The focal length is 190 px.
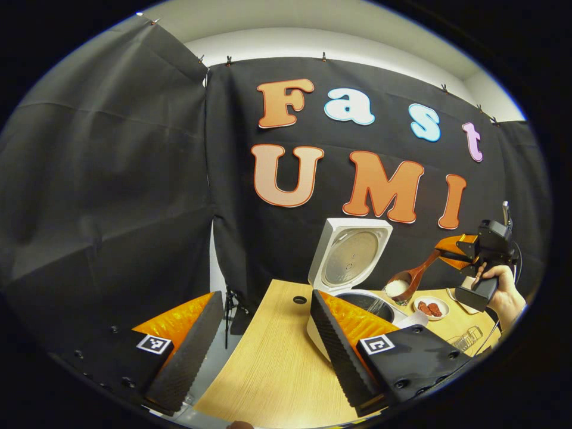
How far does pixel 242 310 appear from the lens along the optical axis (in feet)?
3.50

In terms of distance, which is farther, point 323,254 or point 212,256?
point 212,256

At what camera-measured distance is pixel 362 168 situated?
0.76m

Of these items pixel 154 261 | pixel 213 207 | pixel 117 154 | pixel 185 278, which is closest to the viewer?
pixel 117 154

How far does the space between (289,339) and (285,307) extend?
0.19 meters

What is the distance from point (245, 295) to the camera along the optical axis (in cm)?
108.1

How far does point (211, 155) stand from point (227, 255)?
0.62 m

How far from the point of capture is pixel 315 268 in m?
0.47

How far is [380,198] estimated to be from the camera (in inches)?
30.28

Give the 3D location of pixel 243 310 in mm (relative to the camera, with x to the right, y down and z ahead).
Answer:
(-260, 707, 1068)

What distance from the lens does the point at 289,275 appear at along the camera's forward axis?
945 mm

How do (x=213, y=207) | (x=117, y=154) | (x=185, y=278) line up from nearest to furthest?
(x=117, y=154) < (x=185, y=278) < (x=213, y=207)

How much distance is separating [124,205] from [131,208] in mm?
29

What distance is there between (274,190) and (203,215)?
1.252ft

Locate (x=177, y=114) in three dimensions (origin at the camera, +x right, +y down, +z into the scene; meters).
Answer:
(-0.450, -0.493, 0.611)

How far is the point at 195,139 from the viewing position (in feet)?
2.54

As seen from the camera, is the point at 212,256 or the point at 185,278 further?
the point at 212,256

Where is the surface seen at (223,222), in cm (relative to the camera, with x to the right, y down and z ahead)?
(-33.1, 4.9, 96.5)

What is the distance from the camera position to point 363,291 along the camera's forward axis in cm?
54.2

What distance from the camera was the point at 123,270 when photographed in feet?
1.28

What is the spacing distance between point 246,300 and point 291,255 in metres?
0.51

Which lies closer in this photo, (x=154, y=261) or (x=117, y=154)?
(x=117, y=154)

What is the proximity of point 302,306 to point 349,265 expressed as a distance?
0.31 m
